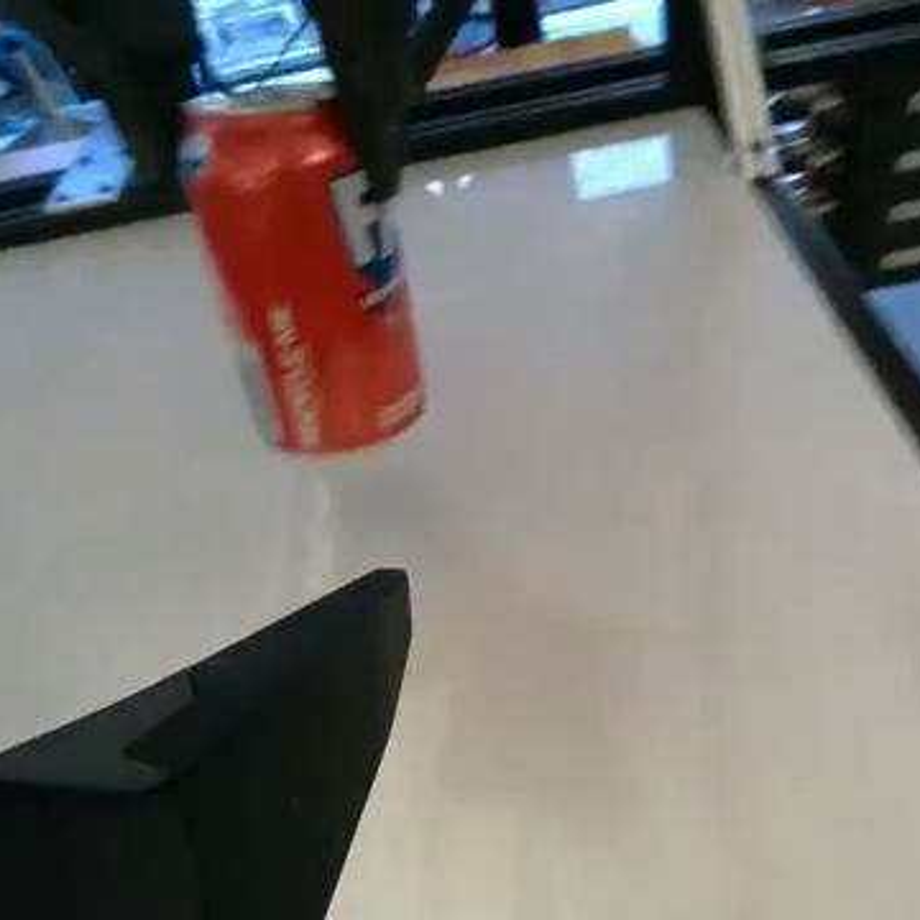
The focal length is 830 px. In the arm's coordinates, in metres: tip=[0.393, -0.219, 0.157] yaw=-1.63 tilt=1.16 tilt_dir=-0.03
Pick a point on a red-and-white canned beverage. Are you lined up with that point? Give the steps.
Red-and-white canned beverage: pixel (302, 244)
Where the gripper would land if lowered straight down: below the image
Error right in the image ≈ -0.096 m
Error up in the image ≈ 0.163 m
Image right, in the arm's axes = (cos(yaw), sin(yaw)) = (cos(-1.63), sin(-1.63)) = (-0.059, -0.998)
Image up, in the arm's axes = (-sin(yaw), cos(yaw)) = (0.998, -0.059)
Move = error right * image right + error up * image up = -0.096 * (-0.059, -0.998) + 0.163 * (0.998, -0.059) = (0.168, 0.086) m
Target = tip + move = (0.393, -0.219) + (0.168, 0.086) = (0.561, -0.133) m
Distance to move = sqrt(0.168^2 + 0.086^2) = 0.189 m
Lined up (within 0.02 m)? 0.189 >= 0.02, so no
